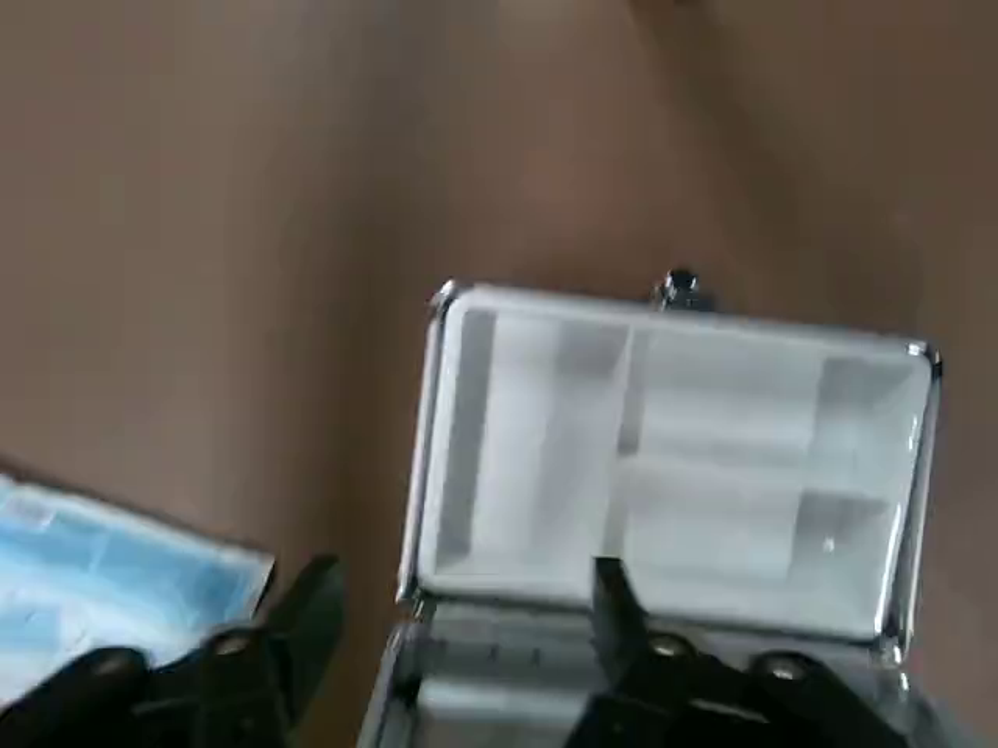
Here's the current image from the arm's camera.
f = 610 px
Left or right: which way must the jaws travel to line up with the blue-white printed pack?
left
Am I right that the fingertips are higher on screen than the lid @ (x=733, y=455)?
no
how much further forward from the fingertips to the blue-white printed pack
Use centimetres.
22.7
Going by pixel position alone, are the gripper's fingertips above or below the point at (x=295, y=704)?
above
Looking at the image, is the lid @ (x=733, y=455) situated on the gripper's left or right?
right
